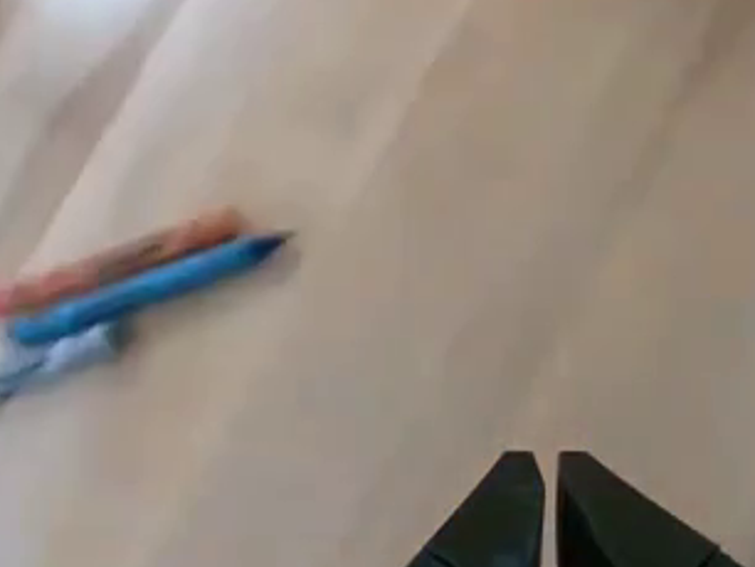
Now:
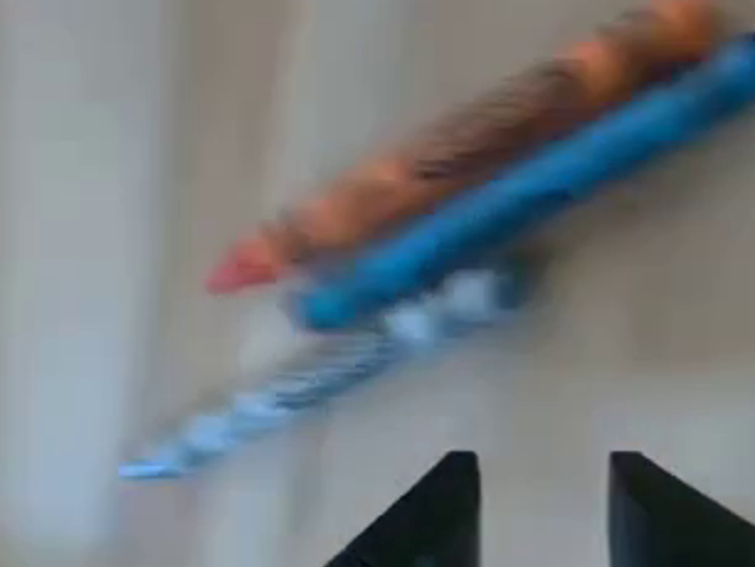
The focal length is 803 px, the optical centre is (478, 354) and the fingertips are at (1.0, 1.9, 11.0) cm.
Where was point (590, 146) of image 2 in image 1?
[171, 272]
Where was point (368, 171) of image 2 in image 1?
[71, 266]
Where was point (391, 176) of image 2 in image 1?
[80, 270]
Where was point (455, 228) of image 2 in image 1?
[102, 300]
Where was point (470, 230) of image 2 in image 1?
[108, 303]
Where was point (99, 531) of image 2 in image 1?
out of view
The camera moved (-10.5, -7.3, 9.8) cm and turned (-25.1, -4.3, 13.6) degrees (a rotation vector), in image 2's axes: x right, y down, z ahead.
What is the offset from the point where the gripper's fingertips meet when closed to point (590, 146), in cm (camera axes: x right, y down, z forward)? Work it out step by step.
Same point in image 1: (171, 272)
Lens distortion: small
Without the rotation = (171, 272) rotated by (25.1, 4.3, -13.6) degrees = (147, -33)
Parallax in x = 147 − 590 = -443 px
Pixels from centre = 147 − 478 = -331 px
Depth = (focal length × move right − pixels from centre × move ahead) ÷ parallax = (803 × (-10.5) − (-331) × 9.8) ÷ (-443) = (-8431.5 − (-3243.8)) ÷ (-443) = -5187.7 ÷ (-443) = 11.7 cm
Right of the camera = (x − centre x) × depth ÷ focal length = (590 − 478) × 11.7 ÷ 803 = 1.6 cm
Down from the camera = (y − centre y) × depth ÷ focal length = (146 − 354) × 11.7 ÷ 803 = -3.0 cm
From the fingertips = (right, down, depth) − fingertips = (1.6, -3.0, 11.7) − (1.0, 1.9, 11.0) = (0.6, -4.9, 0.7) cm
Between the fingers? no
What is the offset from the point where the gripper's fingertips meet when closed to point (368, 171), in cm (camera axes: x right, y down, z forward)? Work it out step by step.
Same point in image 1: (71, 266)
Lens distortion: small
Without the rotation = (71, 266) rotated by (25.1, 4.3, -13.6) degrees = (44, -10)
Parallax in x = 44 − 368 = -324 px
Pixels from centre = 44 − 478 = -434 px
Depth = (focal length × move right − pixels from centre × move ahead) ÷ parallax = (803 × (-10.5) − (-434) × 9.8) ÷ (-324) = (-8431.5 − (-4253.2)) ÷ (-324) = -4178.3 ÷ (-324) = 12.9 cm
Right of the camera = (x − centre x) × depth ÷ focal length = (368 − 478) × 12.9 ÷ 803 = -1.8 cm
Down from the camera = (y − centre y) × depth ÷ focal length = (171 − 354) × 12.9 ÷ 803 = -2.9 cm
From the fingertips = (right, down, depth) − fingertips = (-1.8, -2.9, 12.9) − (1.0, 1.9, 11.0) = (-2.8, -4.8, 1.9) cm
Between the fingers? no
